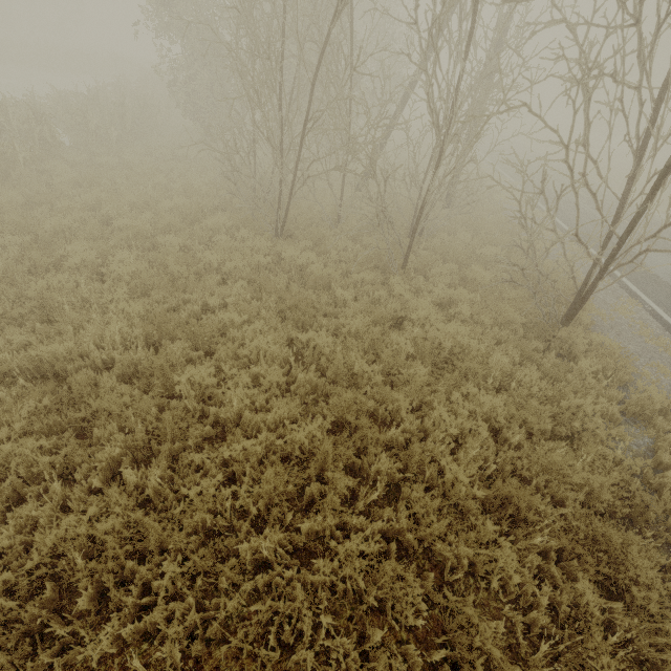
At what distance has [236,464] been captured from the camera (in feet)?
13.3

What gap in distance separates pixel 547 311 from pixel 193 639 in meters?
8.91

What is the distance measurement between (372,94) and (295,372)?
1608 centimetres

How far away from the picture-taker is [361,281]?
816 cm

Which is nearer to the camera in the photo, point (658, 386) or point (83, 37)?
point (658, 386)

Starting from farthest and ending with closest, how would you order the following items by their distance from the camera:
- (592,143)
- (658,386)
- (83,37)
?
(83,37) → (592,143) → (658,386)

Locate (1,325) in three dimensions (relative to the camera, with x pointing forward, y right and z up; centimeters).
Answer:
(536, -534, 16)

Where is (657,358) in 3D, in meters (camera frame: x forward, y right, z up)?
(7.59, 7.29, -0.51)

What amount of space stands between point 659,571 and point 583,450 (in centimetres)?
154

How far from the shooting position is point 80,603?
305 cm

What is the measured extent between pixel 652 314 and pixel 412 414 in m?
8.54

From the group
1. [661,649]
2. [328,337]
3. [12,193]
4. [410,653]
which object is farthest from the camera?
[12,193]

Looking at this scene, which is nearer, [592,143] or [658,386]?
[658,386]

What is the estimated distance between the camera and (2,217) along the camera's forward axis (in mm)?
7812

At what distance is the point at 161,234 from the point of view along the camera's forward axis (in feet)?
27.7

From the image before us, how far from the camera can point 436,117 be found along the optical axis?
6.41m

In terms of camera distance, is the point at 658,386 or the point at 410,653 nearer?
the point at 410,653

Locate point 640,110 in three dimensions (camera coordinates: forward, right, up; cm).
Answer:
(491, 445, 329)

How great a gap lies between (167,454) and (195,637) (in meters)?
1.94

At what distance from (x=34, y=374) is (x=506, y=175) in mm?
23554

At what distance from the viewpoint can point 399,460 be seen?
4.58 meters

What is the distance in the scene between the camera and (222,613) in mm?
3045

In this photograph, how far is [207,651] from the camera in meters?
3.12
